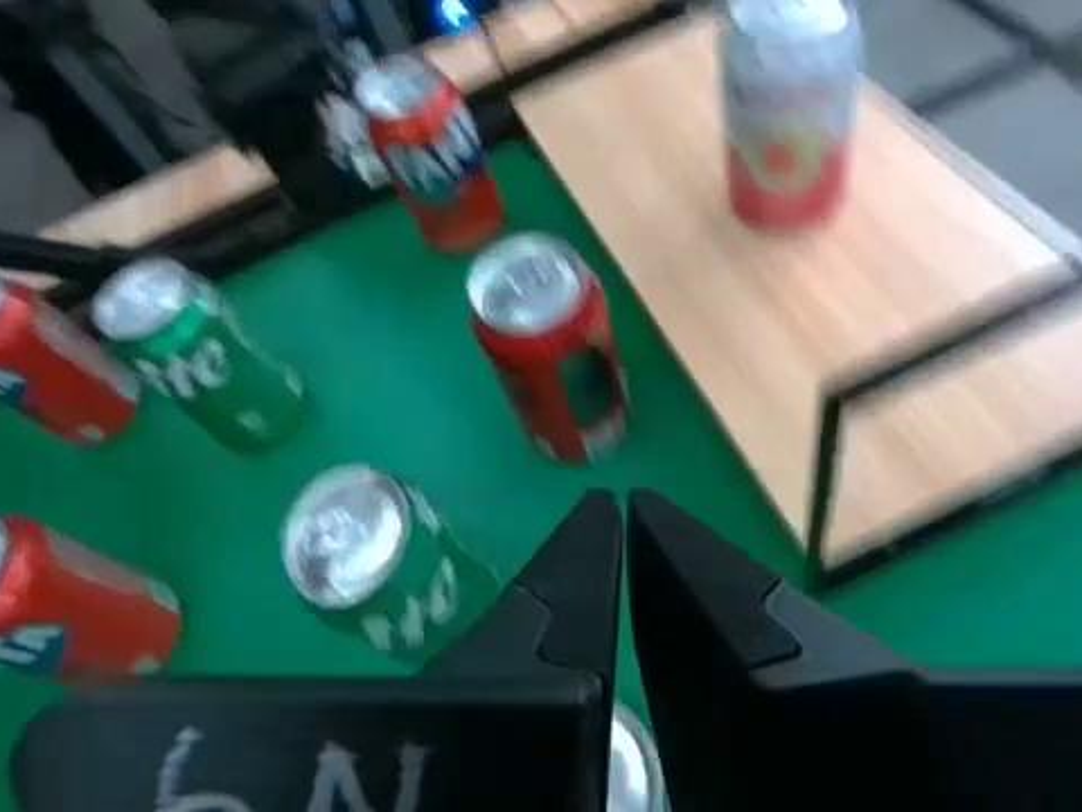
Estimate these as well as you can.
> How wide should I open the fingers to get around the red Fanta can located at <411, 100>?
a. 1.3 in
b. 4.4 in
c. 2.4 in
c
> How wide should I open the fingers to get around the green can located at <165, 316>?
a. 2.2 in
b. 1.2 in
a
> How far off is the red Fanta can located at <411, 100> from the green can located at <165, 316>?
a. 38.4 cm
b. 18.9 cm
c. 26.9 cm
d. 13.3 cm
b
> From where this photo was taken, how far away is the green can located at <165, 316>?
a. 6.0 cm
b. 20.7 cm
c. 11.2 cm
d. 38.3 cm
d
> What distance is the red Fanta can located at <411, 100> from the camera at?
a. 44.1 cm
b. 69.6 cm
a
